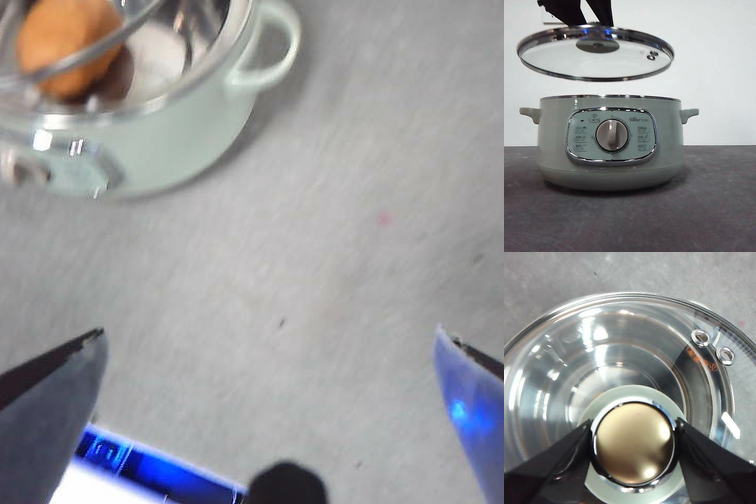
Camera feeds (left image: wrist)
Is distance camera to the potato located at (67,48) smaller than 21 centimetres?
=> no
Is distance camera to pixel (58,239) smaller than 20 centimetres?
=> no
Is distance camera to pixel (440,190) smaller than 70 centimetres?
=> yes
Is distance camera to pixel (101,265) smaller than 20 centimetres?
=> no
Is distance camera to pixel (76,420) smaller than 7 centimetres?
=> no
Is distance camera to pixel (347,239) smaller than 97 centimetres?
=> yes
